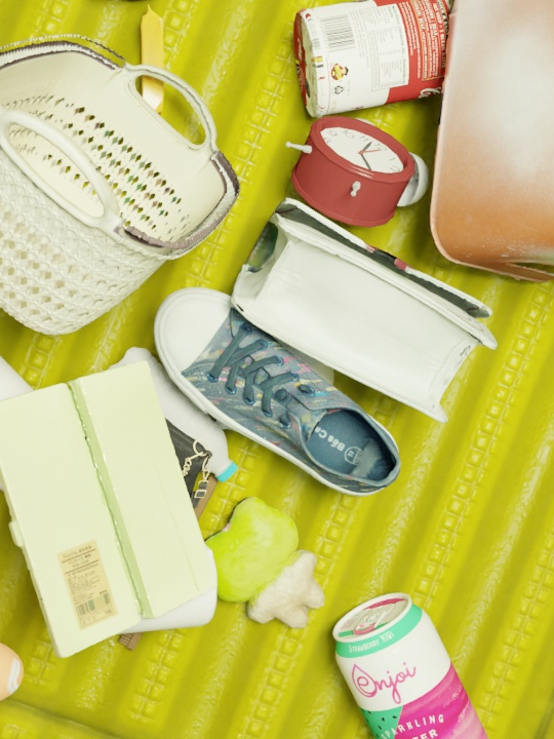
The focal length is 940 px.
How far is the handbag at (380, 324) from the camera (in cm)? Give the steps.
Edges: (267, 222), (496, 348)
True size ~ 21.1 cm
Size in the image = sqrt((496 - 267)**2 + (348 - 222)**2) = 261 px
Distance from the camera = focal length * true size / size in the image = 940 * 21.1 / 261 = 76.0 cm
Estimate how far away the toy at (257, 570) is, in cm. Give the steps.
Edges: (258, 498), (258, 623)
True size ~ 10.8 cm
Size in the image = 623 - 498 = 125 px
Distance from the camera = focal length * true size / size in the image = 940 * 10.8 / 125 = 81.2 cm
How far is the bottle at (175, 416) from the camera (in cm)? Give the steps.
Edges: (127, 350), (235, 472)
True size ~ 13.8 cm
Size in the image = sqrt((235 - 127)**2 + (472 - 350)**2) = 163 px
Distance from the camera = focal length * true size / size in the image = 940 * 13.8 / 163 = 79.6 cm
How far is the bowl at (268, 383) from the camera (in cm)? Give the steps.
Edges: (222, 352), (316, 409)
True size ~ 9.3 cm
Size in the image = sqrt((316 - 222)**2 + (409 - 352)**2) = 110 px
Distance from the camera = focal length * true size / size in the image = 940 * 9.3 / 110 = 79.5 cm
